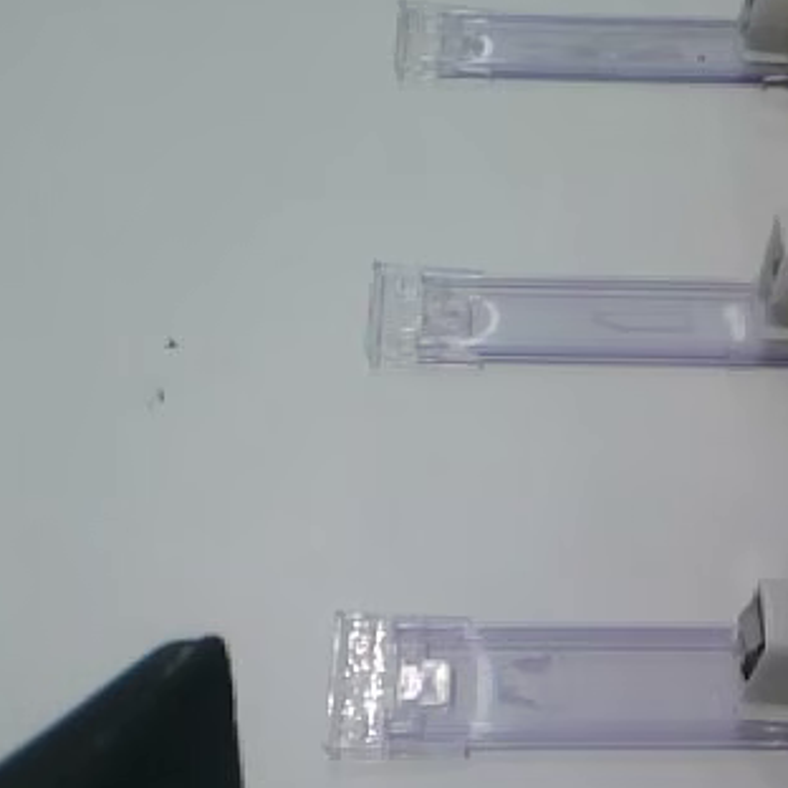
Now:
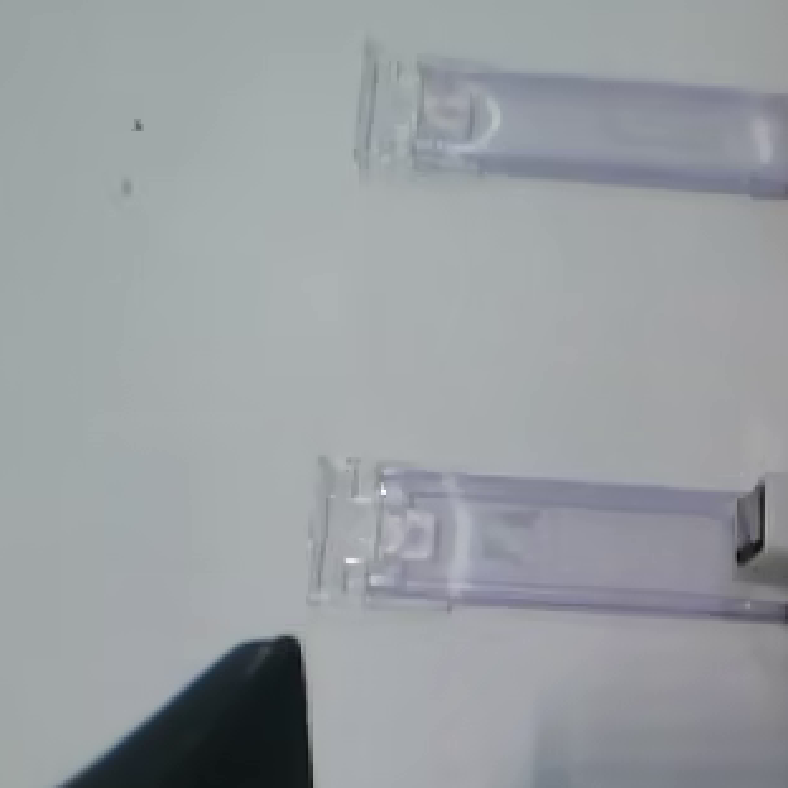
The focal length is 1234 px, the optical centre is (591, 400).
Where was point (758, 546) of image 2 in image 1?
[760, 650]
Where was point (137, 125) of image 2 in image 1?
[170, 342]
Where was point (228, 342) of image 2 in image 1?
[251, 519]
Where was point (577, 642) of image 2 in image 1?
[594, 777]
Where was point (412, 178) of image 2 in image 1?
[418, 370]
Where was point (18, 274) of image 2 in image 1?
[58, 472]
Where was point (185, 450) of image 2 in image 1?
[209, 618]
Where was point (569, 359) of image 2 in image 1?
[570, 516]
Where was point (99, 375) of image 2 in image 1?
[130, 555]
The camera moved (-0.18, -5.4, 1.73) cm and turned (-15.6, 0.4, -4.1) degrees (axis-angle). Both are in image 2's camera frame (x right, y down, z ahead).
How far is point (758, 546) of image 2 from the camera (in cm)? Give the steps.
In image 1: (760, 650)
Lens distortion: small
With the camera's turn undone = (760, 650) rotated by (15.6, -0.4, 4.1) degrees = (742, 322)
Disparity in y = 322 - 546 = -224 px
Pixels from centre = 322 - 400 = -78 px
Depth = (focal length * move down - pixels from centre * move ahead) / disparity = (1234 * (-5.4) - (-78) * 1.73) / (-224) = (-6663.6 - (-134.94)) / (-224) = -6528.66 / (-224) = 29.1 cm
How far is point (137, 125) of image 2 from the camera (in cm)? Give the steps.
In image 1: (170, 342)
Lens distortion: small
With the camera's turn undone = (170, 342) rotated by (15.6, -0.4, 4.1) degrees = (155, -41)
Disparity in y = -41 - 125 = -166 px
Pixels from centre = -41 - 400 = -441 px
Depth = (focal length * move down - pixels from centre * move ahead) / disparity = (1234 * (-5.4) - (-441) * 1.73) / (-166) = (-6663.6 - (-762.93)) / (-166) = -5900.67 / (-166) = 35.5 cm
